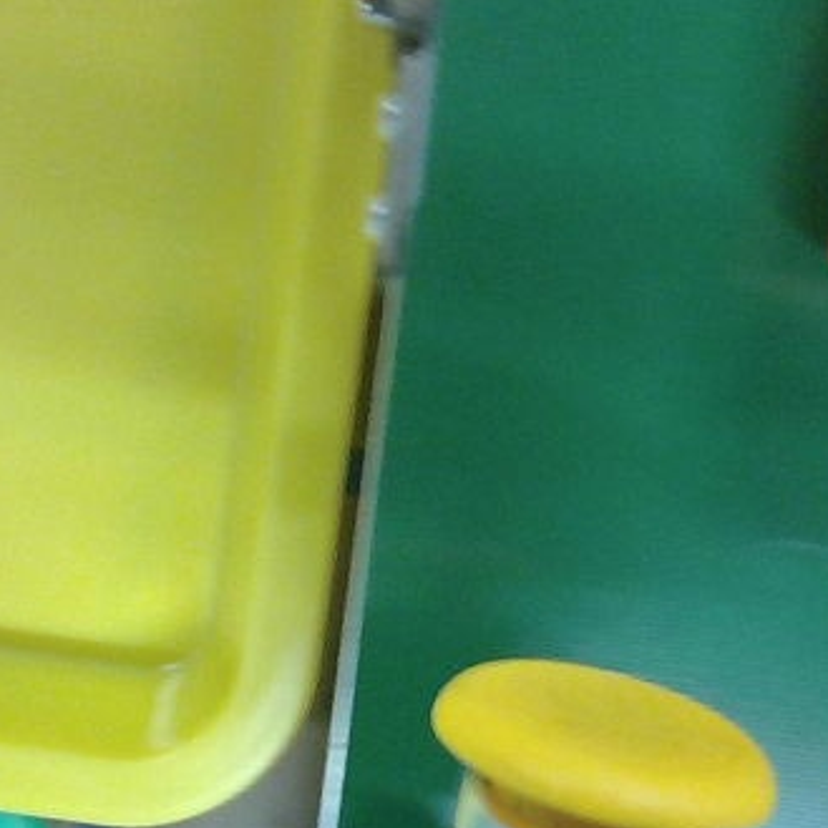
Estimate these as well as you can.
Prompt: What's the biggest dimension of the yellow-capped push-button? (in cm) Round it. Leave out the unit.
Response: 4

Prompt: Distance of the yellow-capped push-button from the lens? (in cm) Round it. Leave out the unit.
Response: 13

